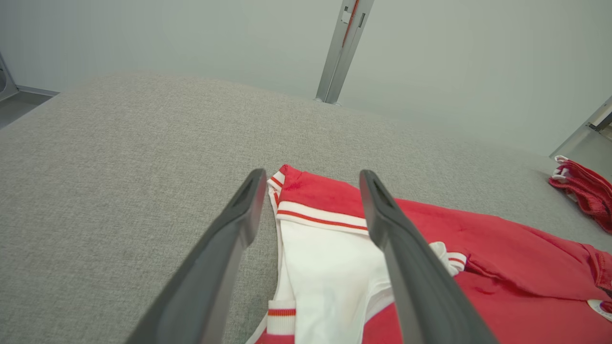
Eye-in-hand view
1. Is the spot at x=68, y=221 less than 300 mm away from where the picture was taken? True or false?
True.
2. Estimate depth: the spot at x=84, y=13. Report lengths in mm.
567
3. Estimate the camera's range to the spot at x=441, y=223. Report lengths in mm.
256
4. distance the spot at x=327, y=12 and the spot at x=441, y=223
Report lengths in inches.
23.1
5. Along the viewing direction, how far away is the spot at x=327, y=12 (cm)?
58.9
